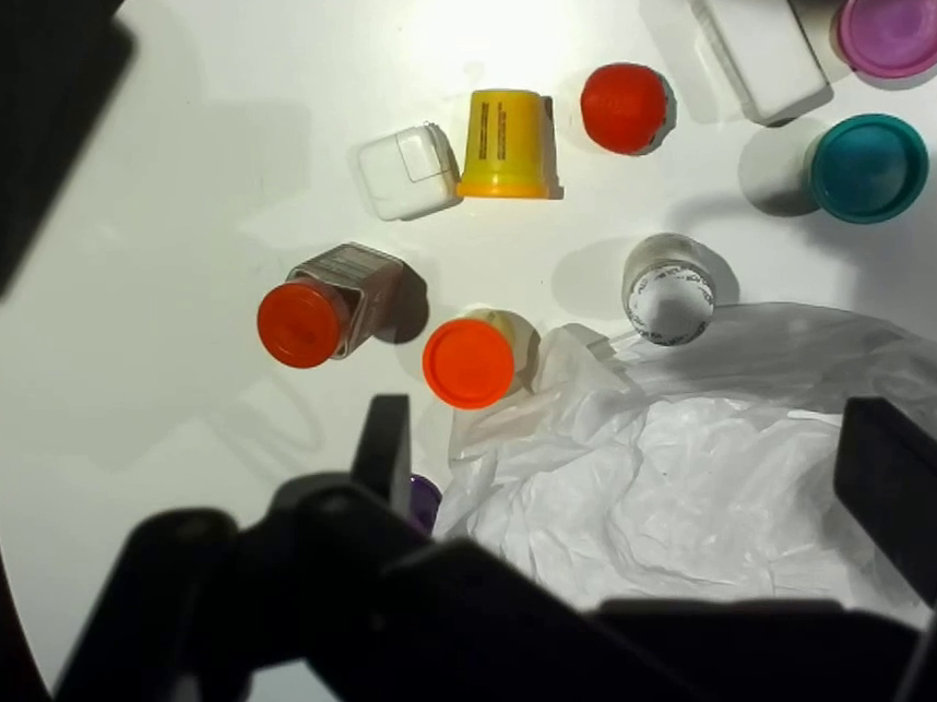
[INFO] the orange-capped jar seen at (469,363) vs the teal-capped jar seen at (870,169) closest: teal-capped jar
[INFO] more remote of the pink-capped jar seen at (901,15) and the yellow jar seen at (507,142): yellow jar
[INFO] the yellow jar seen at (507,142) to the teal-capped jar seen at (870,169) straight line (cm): 18
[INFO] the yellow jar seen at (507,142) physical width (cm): 4
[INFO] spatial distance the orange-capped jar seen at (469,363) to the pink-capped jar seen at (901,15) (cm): 27
